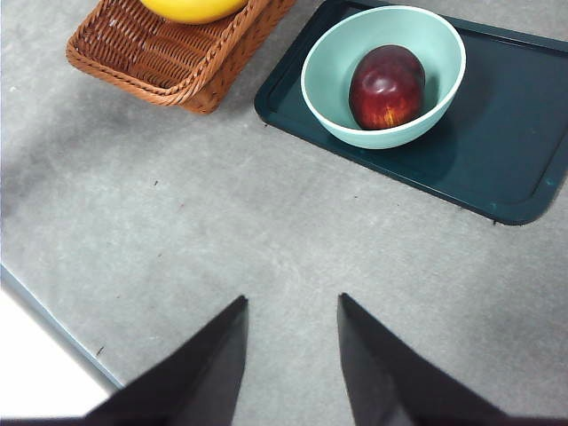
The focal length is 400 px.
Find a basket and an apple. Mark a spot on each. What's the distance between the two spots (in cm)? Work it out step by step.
Basket: at (166, 62), depth ≈ 44.4 cm
Apple: at (387, 80), depth ≈ 29.2 cm
Offset in the image plane ≈ 21.9 cm
Depth offset = 44.4 - 29.2 = 15.2 cm
Distance = √(offset in the image plane² + depth offset²) = √(21.9² + 15.2²) = 26.7 cm
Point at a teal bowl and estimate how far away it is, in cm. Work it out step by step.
Location: (414, 28)
Opposite edges: (328, 130), (440, 18)
Apparent size = √((440 - 328)² + (130 - 18)²) = 158 px
True size ≈ 11.8 cm
Distance = focal length · true size / apparent size = 400 · 11.8 / 158 = 29.9 cm
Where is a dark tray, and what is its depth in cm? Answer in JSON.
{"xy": [493, 157], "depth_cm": 30.6}
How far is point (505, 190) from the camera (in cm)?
29.4
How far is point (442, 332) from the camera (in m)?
0.27
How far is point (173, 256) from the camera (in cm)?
35.3
